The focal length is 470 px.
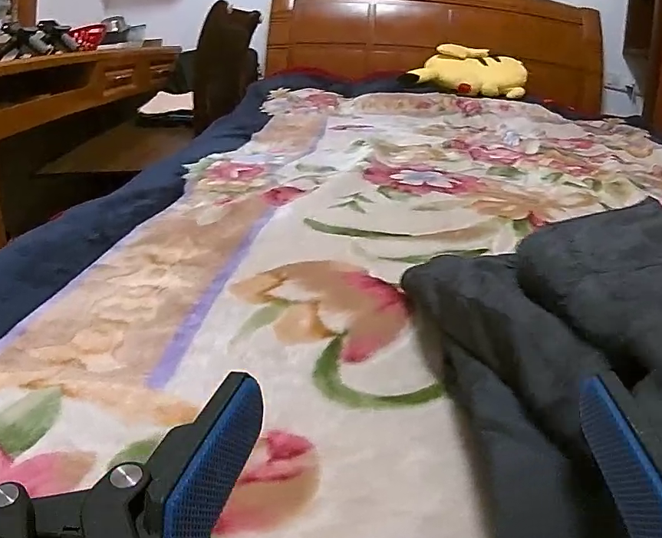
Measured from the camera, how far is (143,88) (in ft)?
5.130

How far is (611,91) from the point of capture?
1.718 m

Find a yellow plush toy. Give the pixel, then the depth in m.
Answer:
[469, 71], 1.527 m

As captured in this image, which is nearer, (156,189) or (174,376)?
(174,376)

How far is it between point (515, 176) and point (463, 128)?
47.2 cm

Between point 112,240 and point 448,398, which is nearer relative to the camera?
point 448,398

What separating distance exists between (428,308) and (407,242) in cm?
18.0

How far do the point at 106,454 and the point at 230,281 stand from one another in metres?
0.216

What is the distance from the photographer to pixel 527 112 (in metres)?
1.430

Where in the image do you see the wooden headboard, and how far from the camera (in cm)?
[433,26], 164.9 cm

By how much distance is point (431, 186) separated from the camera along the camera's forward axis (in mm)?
691

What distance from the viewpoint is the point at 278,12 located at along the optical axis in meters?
1.689

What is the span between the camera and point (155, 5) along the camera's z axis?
1754 millimetres

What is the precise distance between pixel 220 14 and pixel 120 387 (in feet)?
3.548

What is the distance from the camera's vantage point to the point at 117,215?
55.8 centimetres

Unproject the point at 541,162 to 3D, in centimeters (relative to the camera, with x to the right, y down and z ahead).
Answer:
(42.3, -22.0, 88.2)

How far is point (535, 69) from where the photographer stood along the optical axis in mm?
1665

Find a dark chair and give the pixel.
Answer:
[225,64]

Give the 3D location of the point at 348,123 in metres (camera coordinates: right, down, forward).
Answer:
(0.038, -0.374, 1.191)

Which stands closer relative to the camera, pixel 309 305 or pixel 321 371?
pixel 321 371

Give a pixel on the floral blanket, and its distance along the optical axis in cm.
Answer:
(279, 280), 42.0 cm
